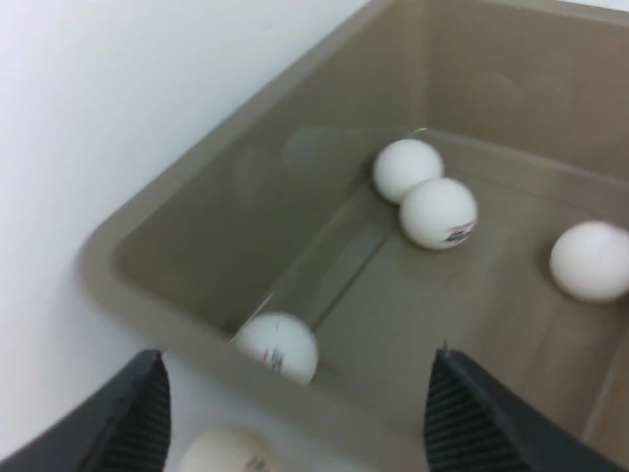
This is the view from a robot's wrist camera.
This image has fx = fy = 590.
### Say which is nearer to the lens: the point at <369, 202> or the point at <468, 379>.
point at <468, 379>

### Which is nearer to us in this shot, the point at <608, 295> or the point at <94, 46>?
point at <94, 46>

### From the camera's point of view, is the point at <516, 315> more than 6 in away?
Yep

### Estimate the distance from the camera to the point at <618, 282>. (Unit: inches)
11.2

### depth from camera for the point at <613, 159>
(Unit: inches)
13.9

